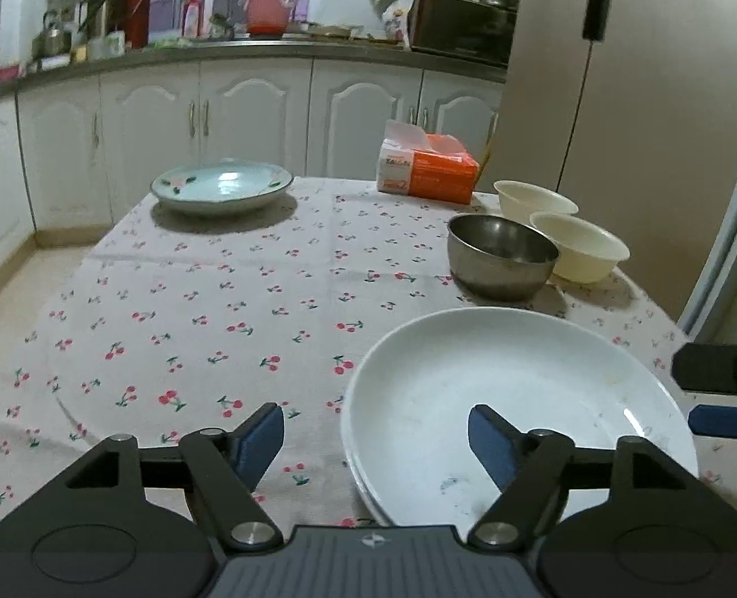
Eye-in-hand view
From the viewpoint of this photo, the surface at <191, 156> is 139 centimeters away.
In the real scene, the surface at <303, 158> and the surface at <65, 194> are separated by 93 centimeters, point to point.
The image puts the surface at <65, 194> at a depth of 119 centimeters.
